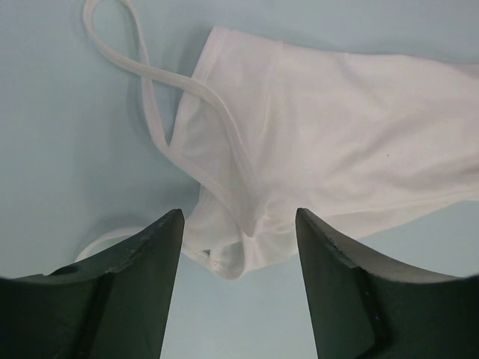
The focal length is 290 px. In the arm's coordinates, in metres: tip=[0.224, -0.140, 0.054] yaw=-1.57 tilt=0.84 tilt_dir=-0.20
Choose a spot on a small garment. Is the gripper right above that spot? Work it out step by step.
Small garment: pixel (363, 140)
Spot straight below the gripper: (224, 205)
Gap right in the picture ~ 0.102 m
Gap up in the picture ~ 0.043 m
Picture right, in the arm's axes = (cos(yaw), sin(yaw)) = (cos(-1.57), sin(-1.57)) = (0.001, -1.000)
Picture up, in the arm's axes = (-sin(yaw), cos(yaw)) = (1.000, 0.001)
Move = gap right * picture right + gap up * picture up = 0.102 * (0.001, -1.000) + 0.043 * (1.000, 0.001) = (0.043, -0.102) m
Target = tip + move = (0.224, -0.140) + (0.043, -0.102) = (0.267, -0.242) m
Length of the move = sqrt(0.043**2 + (-0.102)**2) = 0.111 m
Lined up (within 0.02 m)? 0.111 >= 0.02, so no
